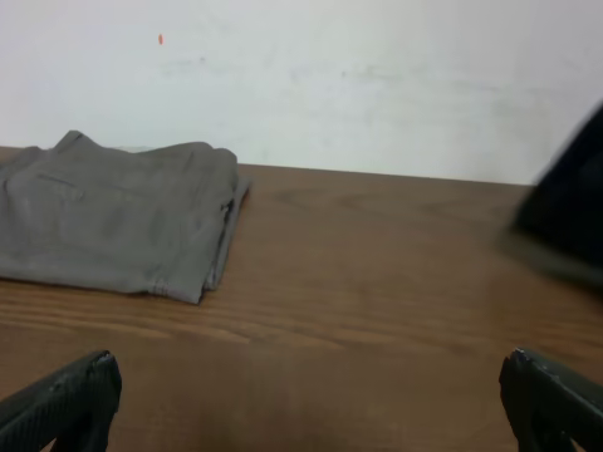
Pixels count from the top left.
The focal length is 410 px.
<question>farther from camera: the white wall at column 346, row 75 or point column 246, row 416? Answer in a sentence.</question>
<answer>Checking the white wall at column 346, row 75 against point column 246, row 416, the farther from the camera turns out to be the white wall at column 346, row 75.</answer>
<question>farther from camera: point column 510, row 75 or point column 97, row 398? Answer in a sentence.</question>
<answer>Checking point column 510, row 75 against point column 97, row 398, the farther from the camera turns out to be point column 510, row 75.</answer>
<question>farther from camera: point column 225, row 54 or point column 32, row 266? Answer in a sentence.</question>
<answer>Checking point column 225, row 54 against point column 32, row 266, the farther from the camera turns out to be point column 225, row 54.</answer>
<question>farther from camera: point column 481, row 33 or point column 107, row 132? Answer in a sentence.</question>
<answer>Checking point column 481, row 33 against point column 107, row 132, the farther from the camera turns out to be point column 107, row 132.</answer>
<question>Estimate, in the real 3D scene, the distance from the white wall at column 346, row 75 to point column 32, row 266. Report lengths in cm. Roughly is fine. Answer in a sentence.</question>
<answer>Going straight from the white wall at column 346, row 75 to point column 32, row 266 covers 41 cm.</answer>
